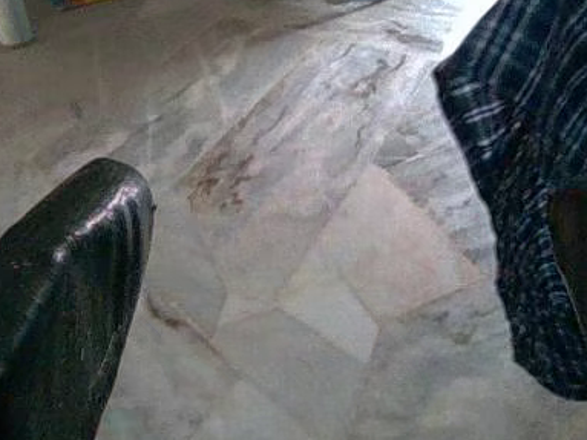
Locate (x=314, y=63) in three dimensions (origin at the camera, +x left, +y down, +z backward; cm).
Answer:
(-5.2, -37.9, -147.8)

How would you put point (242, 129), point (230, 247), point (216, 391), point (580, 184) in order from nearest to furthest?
point (580, 184)
point (216, 391)
point (230, 247)
point (242, 129)

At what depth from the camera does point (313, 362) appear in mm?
892

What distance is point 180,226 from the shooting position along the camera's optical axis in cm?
108.2

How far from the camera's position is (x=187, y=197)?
1.13 m

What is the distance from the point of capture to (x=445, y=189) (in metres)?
1.15

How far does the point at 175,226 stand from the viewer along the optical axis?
108.2 cm

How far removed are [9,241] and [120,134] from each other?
1.26 metres

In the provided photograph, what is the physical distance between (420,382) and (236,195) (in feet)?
1.54

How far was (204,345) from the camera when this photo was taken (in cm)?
91.2

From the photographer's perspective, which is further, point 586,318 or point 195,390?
point 195,390

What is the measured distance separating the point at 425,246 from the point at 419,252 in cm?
1.8

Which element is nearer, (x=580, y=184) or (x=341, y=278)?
(x=580, y=184)

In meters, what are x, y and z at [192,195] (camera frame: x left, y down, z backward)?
(0.184, -0.046, -1.137)

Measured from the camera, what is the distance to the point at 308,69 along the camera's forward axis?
4.791ft

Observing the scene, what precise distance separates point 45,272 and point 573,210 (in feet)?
0.25

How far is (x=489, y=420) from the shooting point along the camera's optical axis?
830 mm

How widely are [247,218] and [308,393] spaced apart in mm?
346

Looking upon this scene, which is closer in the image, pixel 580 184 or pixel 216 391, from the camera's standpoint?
pixel 580 184

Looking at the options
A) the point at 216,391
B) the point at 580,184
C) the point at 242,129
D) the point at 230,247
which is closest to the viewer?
the point at 580,184

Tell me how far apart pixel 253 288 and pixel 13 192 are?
509 millimetres

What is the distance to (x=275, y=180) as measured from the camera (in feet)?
3.83

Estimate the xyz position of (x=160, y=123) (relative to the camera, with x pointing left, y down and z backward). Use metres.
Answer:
(0.281, -0.204, -1.300)
